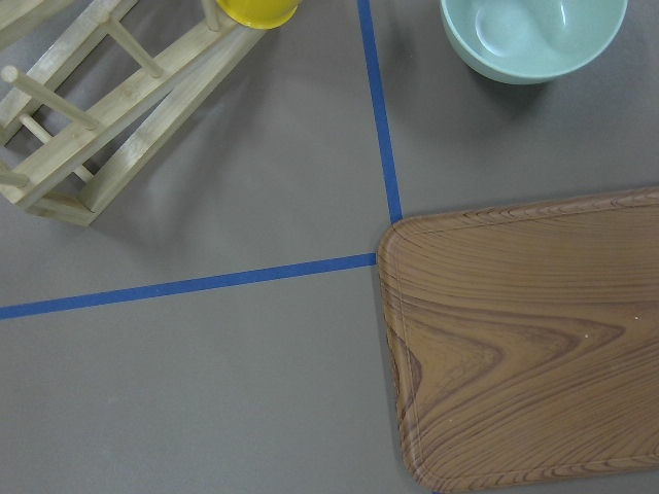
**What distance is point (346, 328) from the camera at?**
15.4 inches

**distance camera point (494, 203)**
15.4 inches

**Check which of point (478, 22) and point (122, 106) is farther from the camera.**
Point (478, 22)

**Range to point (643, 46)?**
15.6 inches

